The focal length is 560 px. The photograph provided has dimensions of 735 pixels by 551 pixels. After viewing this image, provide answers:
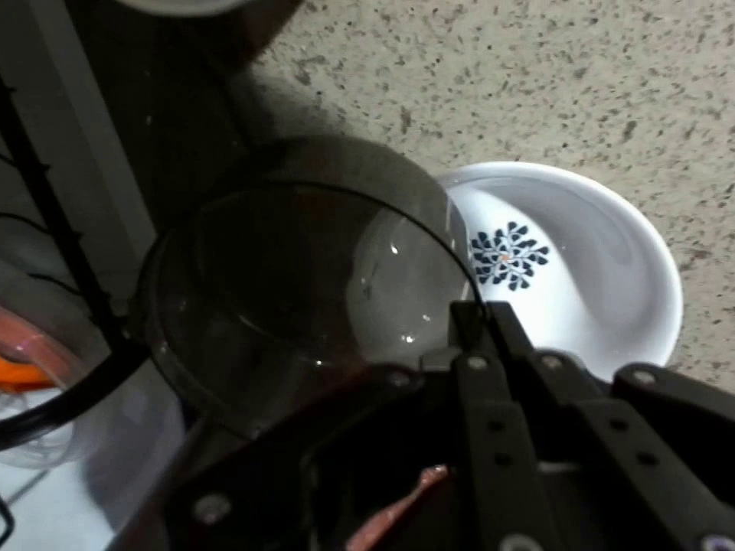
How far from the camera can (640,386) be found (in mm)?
117

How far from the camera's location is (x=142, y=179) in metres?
0.326

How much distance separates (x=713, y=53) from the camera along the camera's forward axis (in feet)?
0.793

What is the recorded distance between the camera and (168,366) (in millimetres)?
188

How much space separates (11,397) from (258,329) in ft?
0.849

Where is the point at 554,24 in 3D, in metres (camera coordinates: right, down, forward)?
(0.084, -0.112, 0.251)

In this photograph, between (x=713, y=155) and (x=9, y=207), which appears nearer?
(x=713, y=155)

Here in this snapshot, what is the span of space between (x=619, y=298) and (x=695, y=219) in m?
0.056

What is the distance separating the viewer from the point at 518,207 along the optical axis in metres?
0.293

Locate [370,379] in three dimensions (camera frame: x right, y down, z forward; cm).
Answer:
(0.1, 2.2, 11.9)

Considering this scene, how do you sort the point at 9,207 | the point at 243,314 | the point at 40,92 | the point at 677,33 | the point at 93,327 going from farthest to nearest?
the point at 93,327
the point at 9,207
the point at 40,92
the point at 677,33
the point at 243,314

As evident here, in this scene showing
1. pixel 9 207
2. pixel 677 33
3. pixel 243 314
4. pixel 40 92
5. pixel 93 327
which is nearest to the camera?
pixel 243 314

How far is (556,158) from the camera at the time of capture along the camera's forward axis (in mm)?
279

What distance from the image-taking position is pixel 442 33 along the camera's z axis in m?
0.264

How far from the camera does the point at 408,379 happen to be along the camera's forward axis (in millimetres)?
120

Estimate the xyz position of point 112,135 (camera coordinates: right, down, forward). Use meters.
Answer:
(-0.125, -0.068, 0.277)

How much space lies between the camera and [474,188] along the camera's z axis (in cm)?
29.2

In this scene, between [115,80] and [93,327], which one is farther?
[93,327]

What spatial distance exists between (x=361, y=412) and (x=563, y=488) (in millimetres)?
38

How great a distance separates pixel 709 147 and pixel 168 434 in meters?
0.355

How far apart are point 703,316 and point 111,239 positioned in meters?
0.322

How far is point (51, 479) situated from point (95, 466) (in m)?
0.035
